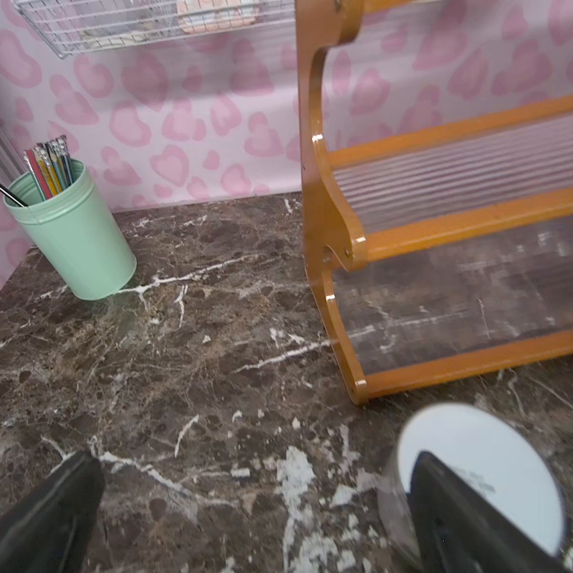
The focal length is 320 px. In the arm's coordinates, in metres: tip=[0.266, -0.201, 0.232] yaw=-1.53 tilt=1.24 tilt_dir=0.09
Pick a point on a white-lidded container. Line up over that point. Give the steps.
White-lidded container: at (468, 438)
Where the gripper would land: (290, 560)
Offset right in the image ≈ 0.121 m
Offset up in the image ≈ 0.045 m
Image right, in the arm's axes = (cos(yaw), sin(yaw)) = (cos(-1.53), sin(-1.53)) = (0.041, -0.999)
Image up, in the arm's axes = (-sin(yaw), cos(yaw)) = (0.999, 0.041)
Move = offset right × image right + offset up × image up = 0.121 × (0.041, -0.999) + 0.045 × (0.999, 0.041) = (0.050, -0.119) m
Goal = tip + move = (0.266, -0.201) + (0.050, -0.119) = (0.316, -0.320) m
Distance to move = √(0.050² + (-0.119)²) = 0.129 m
Already lined up (within 0.02 m)? 0.129 ≥ 0.02, so no
